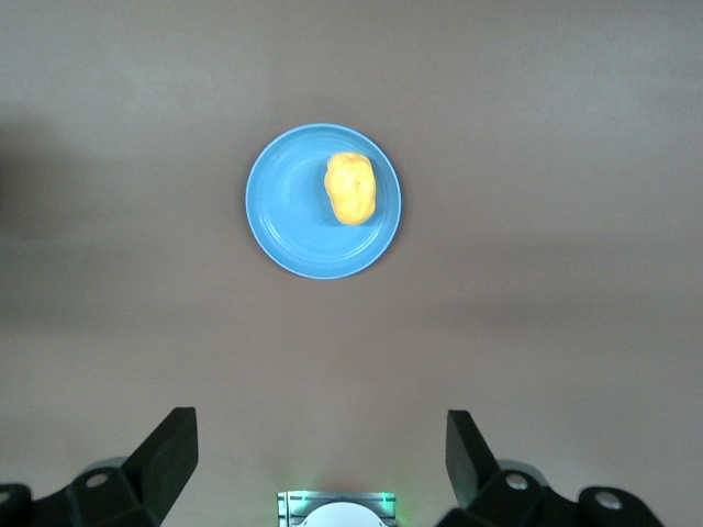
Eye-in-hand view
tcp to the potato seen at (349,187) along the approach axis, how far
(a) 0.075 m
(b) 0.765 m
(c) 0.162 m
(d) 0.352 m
(d) 0.352 m
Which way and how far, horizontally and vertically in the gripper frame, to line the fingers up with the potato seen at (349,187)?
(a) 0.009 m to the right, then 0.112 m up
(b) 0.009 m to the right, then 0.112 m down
(a) 0.009 m to the right, then 0.112 m up
